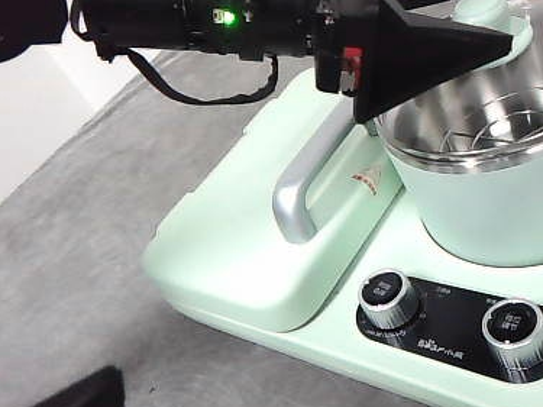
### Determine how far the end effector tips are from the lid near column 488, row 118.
approx 13.2 in

